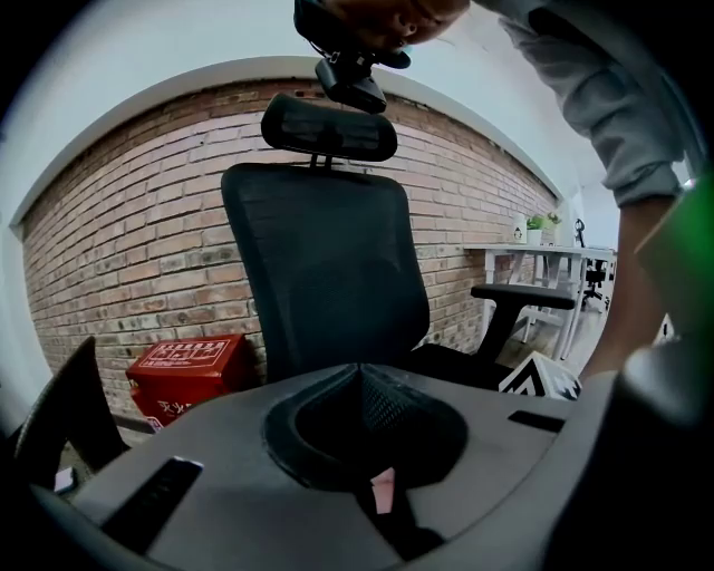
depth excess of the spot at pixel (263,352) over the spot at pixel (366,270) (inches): 4.1
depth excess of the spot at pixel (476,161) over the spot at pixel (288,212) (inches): 13.4
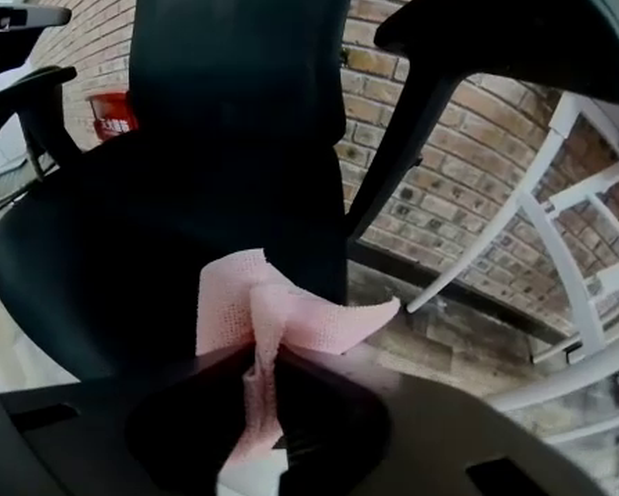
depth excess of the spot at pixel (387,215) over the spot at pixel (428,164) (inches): 5.0
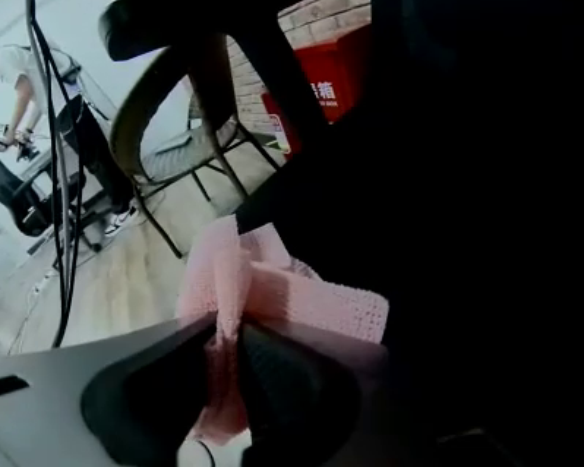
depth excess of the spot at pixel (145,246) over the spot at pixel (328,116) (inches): 15.7
